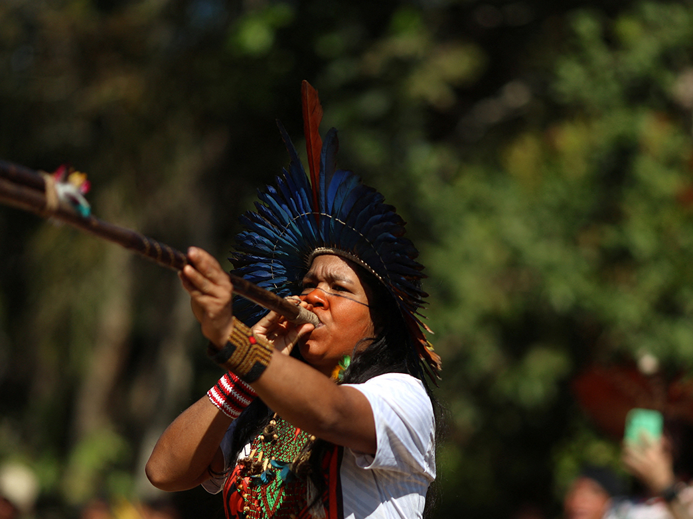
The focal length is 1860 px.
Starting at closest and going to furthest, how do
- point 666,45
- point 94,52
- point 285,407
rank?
point 285,407
point 666,45
point 94,52

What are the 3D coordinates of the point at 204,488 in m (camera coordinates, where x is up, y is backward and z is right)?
(-0.68, -5.52, -0.42)

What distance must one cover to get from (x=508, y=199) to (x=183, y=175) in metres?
4.41

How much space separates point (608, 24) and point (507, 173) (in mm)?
1508

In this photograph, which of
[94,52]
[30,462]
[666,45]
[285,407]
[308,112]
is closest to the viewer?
[285,407]

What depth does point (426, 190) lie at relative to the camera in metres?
15.6

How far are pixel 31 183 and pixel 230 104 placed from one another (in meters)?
13.6

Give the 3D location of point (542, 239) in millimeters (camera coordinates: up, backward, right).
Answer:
(149, -13872, 1465)

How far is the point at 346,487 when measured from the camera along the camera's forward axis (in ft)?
14.7

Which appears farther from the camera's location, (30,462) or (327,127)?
(30,462)

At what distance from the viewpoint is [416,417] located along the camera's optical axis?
4355mm

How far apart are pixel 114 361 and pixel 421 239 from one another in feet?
21.8

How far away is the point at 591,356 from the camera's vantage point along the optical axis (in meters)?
13.7

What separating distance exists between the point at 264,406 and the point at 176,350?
1354 centimetres

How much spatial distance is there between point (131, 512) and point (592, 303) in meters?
3.88

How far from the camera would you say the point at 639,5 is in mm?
14488

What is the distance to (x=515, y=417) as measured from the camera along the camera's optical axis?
15.2 m

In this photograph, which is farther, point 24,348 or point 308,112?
point 24,348

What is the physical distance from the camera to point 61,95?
684 inches

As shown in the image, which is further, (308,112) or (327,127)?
(327,127)

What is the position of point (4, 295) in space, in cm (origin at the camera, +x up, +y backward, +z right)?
(-36, -1876, -345)

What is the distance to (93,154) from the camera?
17257 millimetres

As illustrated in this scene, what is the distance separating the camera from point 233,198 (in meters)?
19.4
